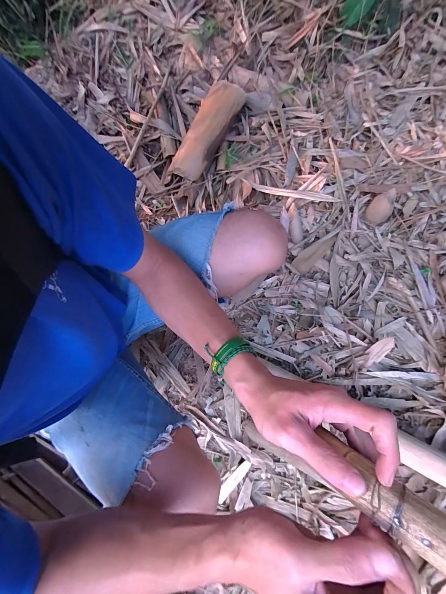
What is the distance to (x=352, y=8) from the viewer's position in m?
0.93

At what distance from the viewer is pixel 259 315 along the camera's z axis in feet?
2.46

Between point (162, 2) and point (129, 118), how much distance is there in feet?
1.94

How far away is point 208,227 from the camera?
0.39 m

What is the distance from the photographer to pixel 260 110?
38.52 inches

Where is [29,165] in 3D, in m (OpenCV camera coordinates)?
(-0.134, -0.091, 0.179)

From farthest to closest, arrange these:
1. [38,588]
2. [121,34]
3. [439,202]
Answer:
1. [121,34]
2. [439,202]
3. [38,588]

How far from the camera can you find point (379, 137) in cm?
91.9

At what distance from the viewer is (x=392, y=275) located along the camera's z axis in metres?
0.77

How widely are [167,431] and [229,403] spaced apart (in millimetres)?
308

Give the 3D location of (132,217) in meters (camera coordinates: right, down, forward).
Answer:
(-0.107, -0.094, 0.306)

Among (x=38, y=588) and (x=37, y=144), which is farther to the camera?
(x=38, y=588)

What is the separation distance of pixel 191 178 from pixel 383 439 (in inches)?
32.47

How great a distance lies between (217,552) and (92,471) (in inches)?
9.54

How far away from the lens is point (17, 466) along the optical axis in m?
0.61

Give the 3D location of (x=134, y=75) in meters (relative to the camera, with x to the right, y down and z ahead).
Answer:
(-0.346, -0.866, 1.013)

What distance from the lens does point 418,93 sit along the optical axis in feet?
3.15

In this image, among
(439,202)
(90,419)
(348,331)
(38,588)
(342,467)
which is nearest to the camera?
(342,467)

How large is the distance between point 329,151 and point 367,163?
140 millimetres

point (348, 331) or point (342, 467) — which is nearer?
point (342, 467)

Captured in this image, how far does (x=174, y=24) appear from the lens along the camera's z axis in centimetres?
106.5

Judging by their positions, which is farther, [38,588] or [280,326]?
[280,326]

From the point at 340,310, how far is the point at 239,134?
719 mm
